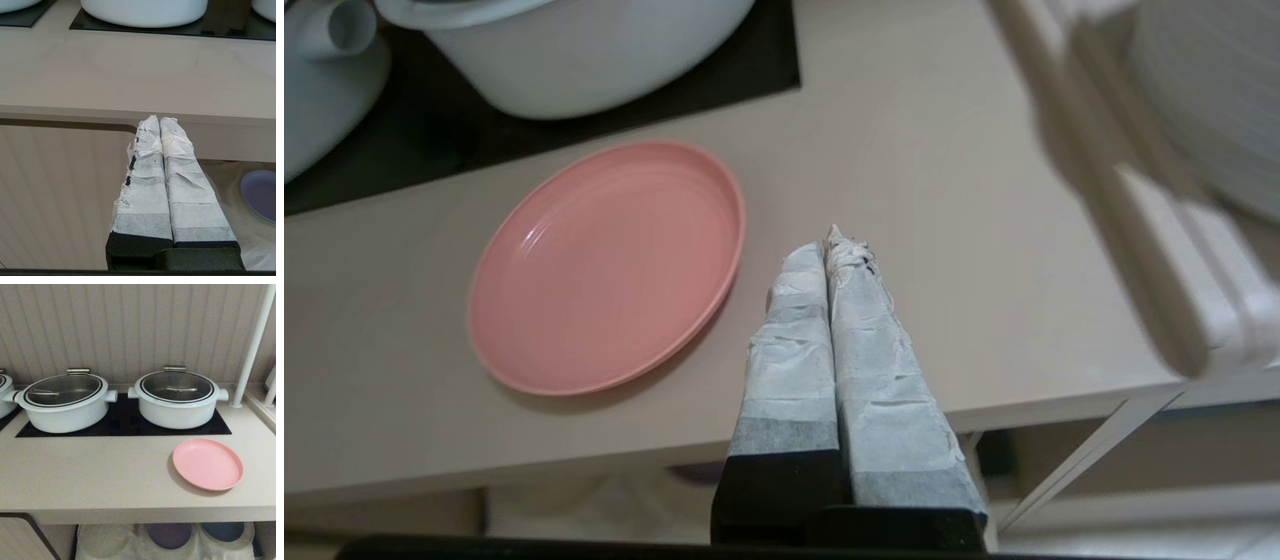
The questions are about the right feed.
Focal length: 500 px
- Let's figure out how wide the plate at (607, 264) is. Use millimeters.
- about 193mm
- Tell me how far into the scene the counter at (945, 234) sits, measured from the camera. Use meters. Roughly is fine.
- about 0.30m
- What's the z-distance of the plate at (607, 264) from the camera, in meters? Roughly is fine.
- about 0.35m
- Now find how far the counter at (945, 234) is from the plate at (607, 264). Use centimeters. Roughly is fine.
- about 23cm
